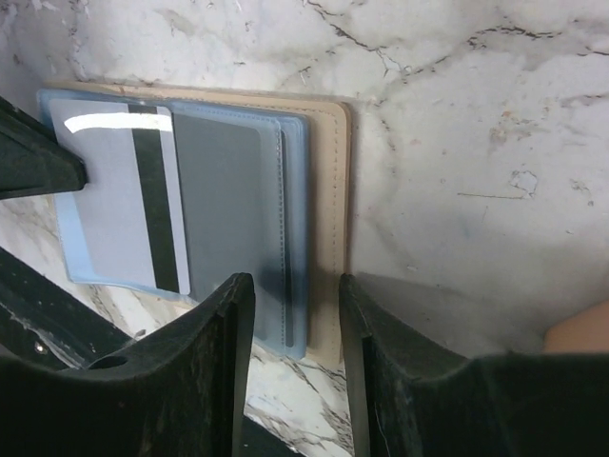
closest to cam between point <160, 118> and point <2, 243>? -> Closer: point <160, 118>
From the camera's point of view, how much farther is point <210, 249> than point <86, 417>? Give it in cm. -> Point <210, 249> is 12 centimetres farther back.
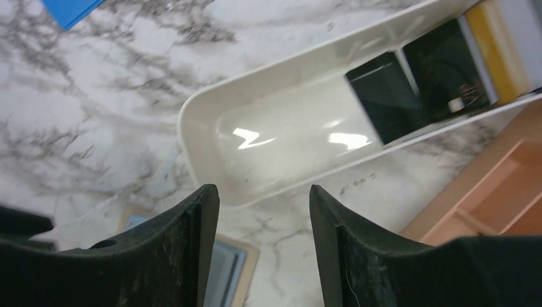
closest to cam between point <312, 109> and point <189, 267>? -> Closer: point <189, 267>
